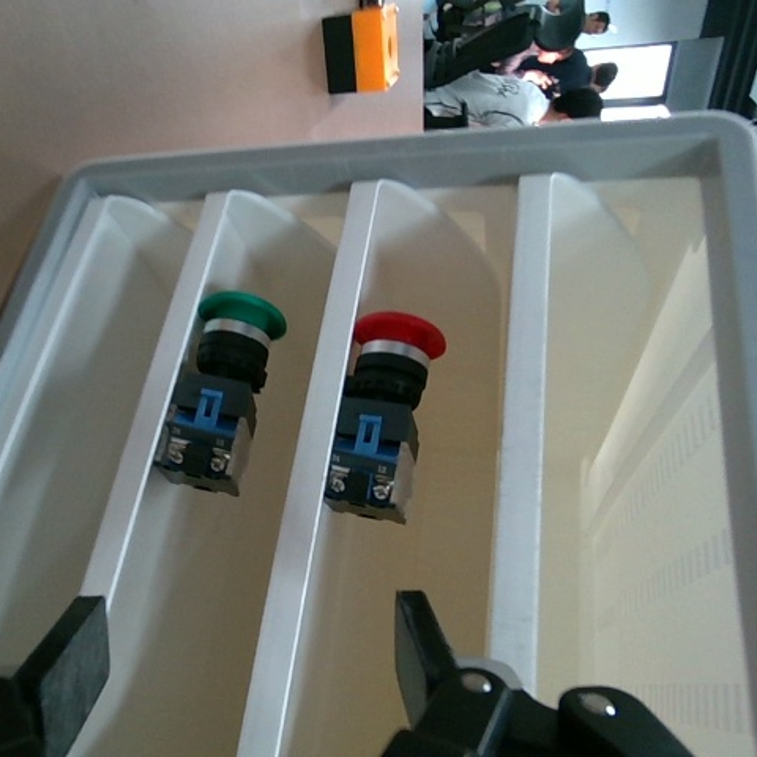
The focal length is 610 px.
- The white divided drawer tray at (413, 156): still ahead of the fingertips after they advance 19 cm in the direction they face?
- no
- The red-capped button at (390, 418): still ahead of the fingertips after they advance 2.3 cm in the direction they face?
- yes
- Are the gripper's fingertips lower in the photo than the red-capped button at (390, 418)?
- yes
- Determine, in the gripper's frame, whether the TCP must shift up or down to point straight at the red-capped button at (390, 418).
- up
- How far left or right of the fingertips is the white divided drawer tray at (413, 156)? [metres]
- right 0.058 m
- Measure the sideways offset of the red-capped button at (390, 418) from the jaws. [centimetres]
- right 4.4 cm
